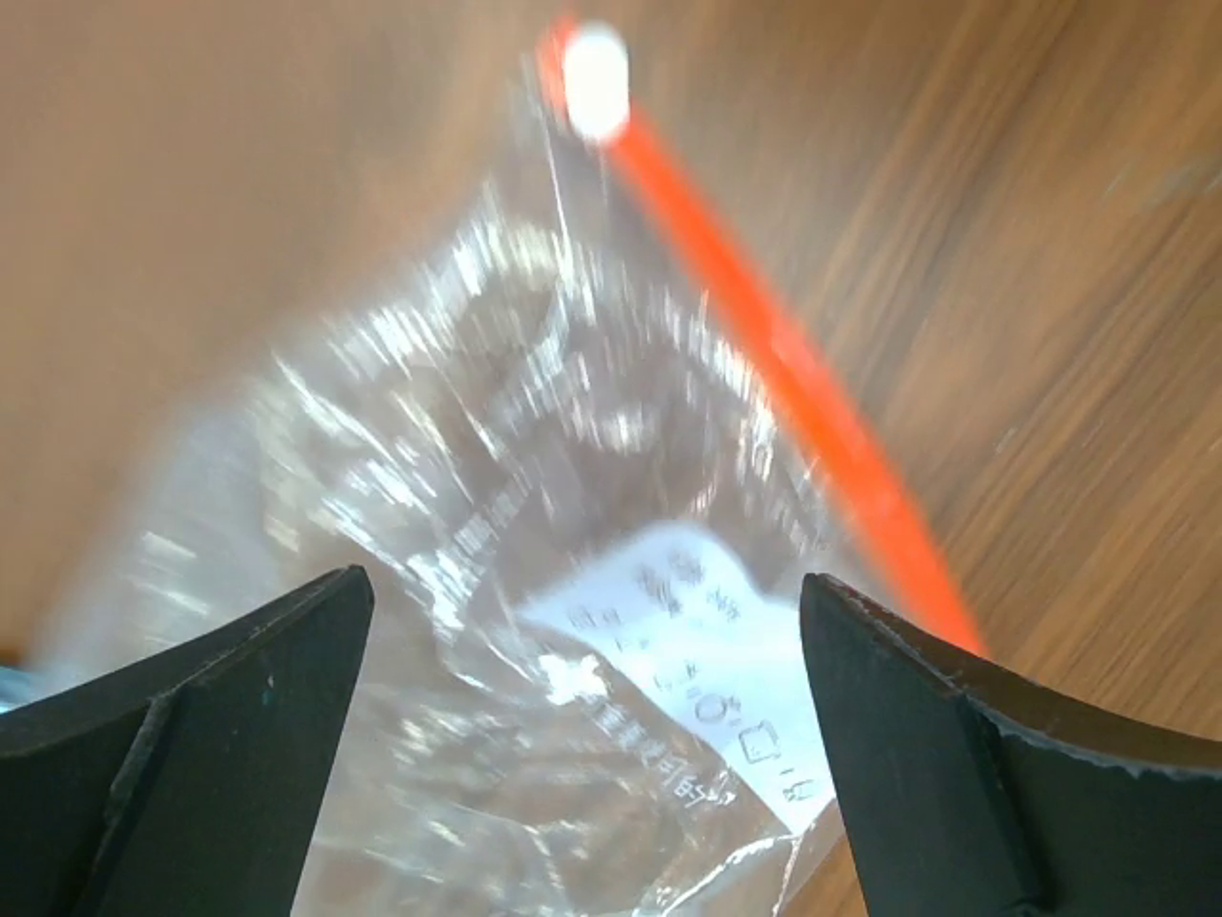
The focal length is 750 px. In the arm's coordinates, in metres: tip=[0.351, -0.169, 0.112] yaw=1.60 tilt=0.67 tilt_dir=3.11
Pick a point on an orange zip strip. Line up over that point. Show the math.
Orange zip strip: pixel (808, 396)
Where the gripper would land: (580, 490)
Gap right in the image ≈ 0.073 m
Gap up in the image ≈ 0.030 m
Image right, in the arm's axes = (cos(yaw), sin(yaw)) = (cos(1.60), sin(1.60)) = (-0.029, 1.000)
Image up, in the arm's axes = (-sin(yaw), cos(yaw)) = (-1.000, -0.029)
Move = gap right × image right + gap up × image up = 0.073 × (-0.029, 1.000) + 0.030 × (-1.000, -0.029) = (-0.032, 0.072) m
Goal = tip + move = (0.351, -0.169) + (-0.032, 0.072) = (0.319, -0.097) m
Distance to move = √((-0.032)² + 0.072²) = 0.079 m
Lined up before moving (within 0.02 m)? 0.079 ≥ 0.02, so no
